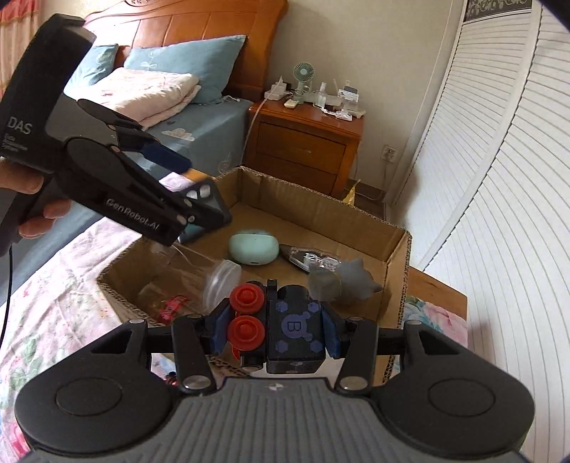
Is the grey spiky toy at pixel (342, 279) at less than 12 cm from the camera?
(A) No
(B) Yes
A
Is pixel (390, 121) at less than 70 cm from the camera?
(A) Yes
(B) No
B
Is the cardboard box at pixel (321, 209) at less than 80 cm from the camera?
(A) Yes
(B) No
A
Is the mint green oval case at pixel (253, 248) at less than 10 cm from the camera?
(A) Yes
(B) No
B
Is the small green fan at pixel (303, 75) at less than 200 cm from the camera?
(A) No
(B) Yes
B
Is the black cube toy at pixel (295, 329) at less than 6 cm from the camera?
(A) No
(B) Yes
A
